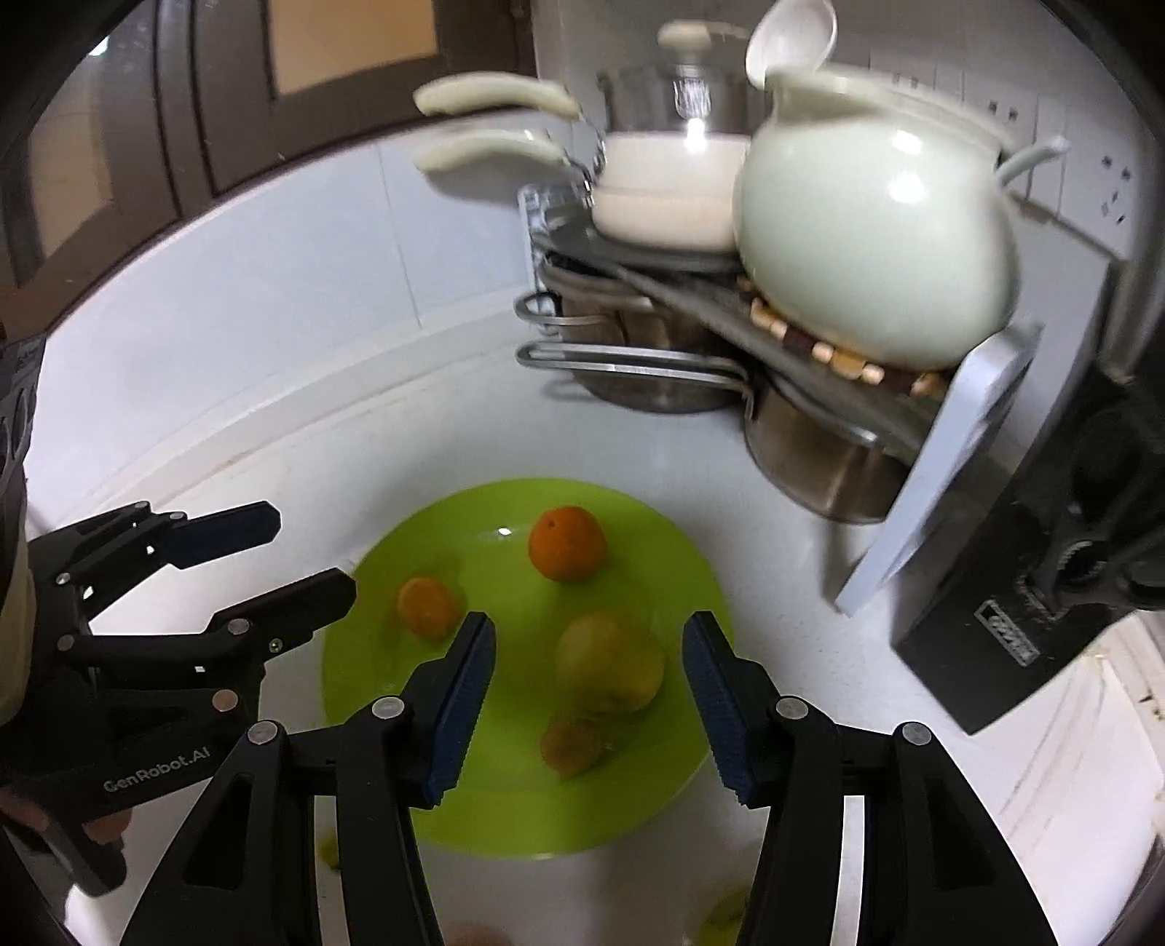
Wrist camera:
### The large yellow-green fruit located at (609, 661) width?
4.7 centimeters

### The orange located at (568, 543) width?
4.2 centimeters

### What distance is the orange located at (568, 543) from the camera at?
23.2 centimeters

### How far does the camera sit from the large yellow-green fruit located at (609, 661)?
17.4 centimeters

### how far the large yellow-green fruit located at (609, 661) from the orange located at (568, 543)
7.5 centimeters

